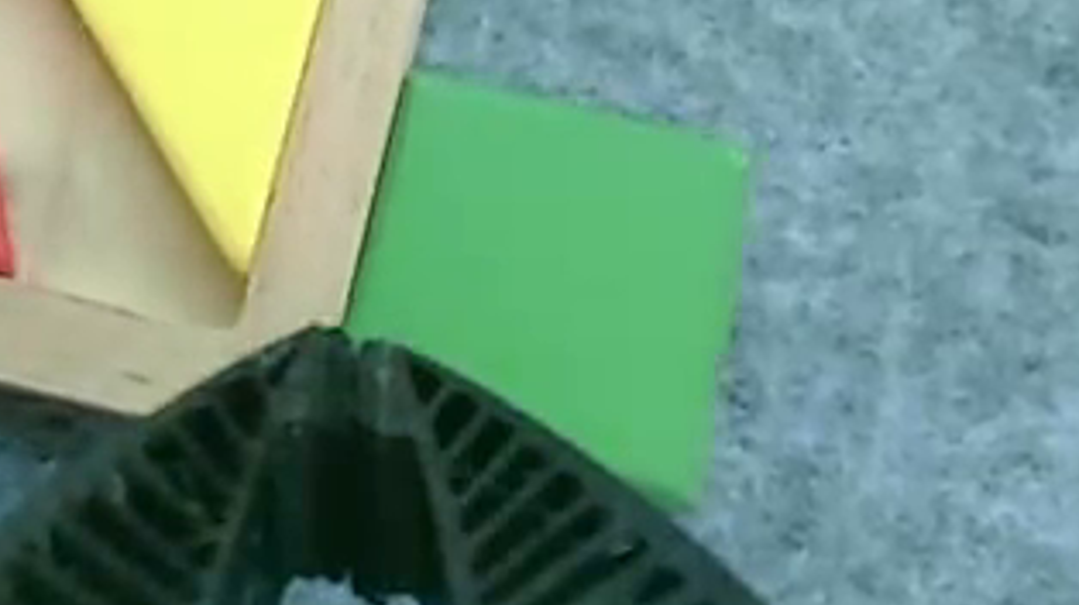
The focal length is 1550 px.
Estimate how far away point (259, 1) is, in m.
0.156
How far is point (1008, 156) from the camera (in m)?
0.163
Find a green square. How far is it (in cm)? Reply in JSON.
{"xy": [554, 242], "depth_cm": 15.0}
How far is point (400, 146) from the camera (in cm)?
15.2
